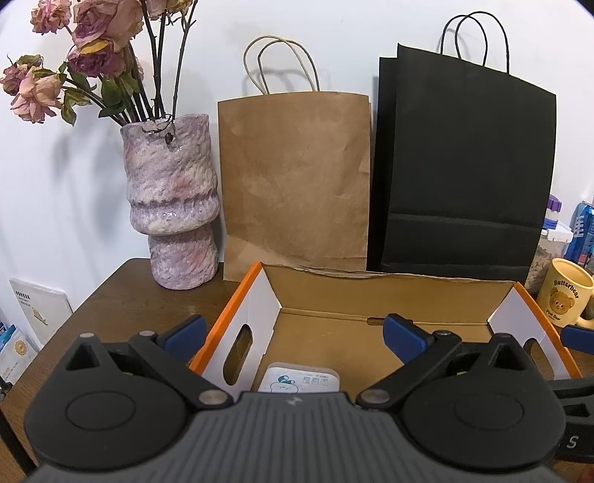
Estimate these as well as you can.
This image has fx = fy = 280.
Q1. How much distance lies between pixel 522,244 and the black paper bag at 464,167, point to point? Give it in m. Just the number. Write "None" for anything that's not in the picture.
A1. 0.157

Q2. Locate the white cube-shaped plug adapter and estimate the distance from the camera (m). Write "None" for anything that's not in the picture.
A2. None

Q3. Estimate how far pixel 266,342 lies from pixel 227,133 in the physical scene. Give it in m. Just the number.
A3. 0.276

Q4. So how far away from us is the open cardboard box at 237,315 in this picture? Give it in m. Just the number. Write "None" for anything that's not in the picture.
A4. 0.246

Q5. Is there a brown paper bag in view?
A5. yes

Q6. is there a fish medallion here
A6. no

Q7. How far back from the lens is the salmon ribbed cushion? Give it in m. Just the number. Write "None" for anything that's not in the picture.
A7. None

